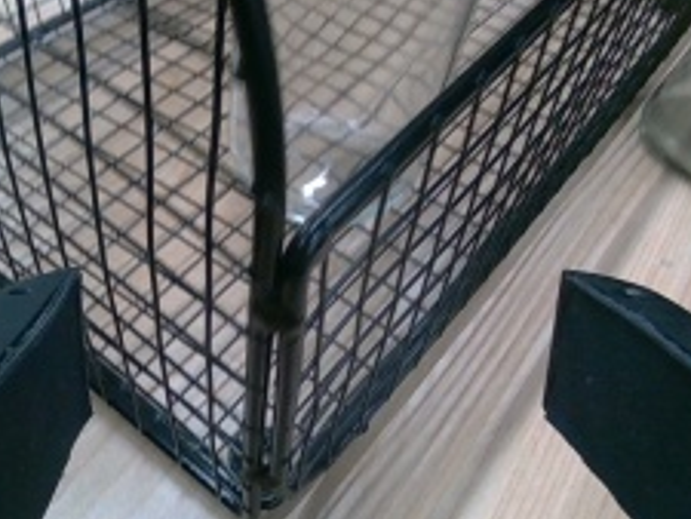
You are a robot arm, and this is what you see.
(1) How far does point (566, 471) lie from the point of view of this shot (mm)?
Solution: 175 millimeters
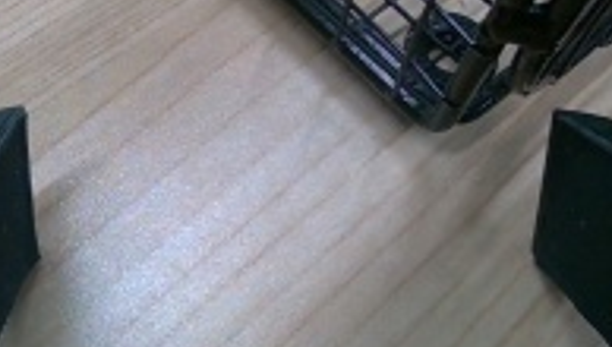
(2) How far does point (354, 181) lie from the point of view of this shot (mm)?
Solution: 112 millimeters
